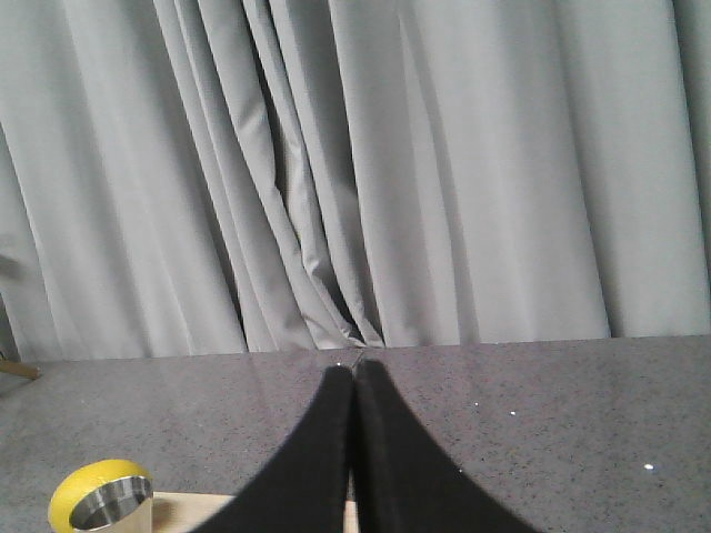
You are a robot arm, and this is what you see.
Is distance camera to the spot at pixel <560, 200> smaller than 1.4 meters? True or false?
True
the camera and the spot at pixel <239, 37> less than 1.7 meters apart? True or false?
True
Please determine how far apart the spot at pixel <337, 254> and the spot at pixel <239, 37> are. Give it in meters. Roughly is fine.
0.31 meters
